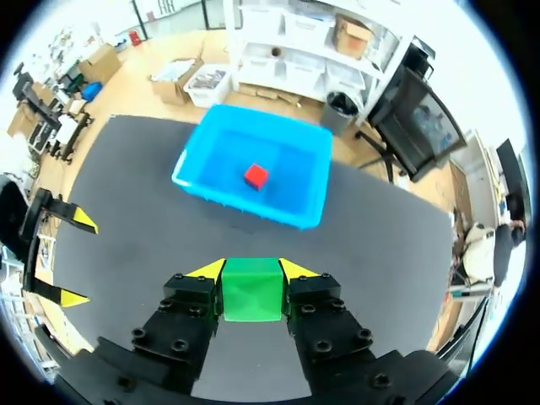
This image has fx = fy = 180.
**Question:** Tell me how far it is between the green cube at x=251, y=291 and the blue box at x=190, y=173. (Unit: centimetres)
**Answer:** about 24.9 cm

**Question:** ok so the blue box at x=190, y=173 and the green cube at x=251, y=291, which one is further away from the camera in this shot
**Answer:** the blue box

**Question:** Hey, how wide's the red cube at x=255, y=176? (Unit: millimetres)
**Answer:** about 35 mm

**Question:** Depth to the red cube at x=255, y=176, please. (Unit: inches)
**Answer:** about 11.3 in

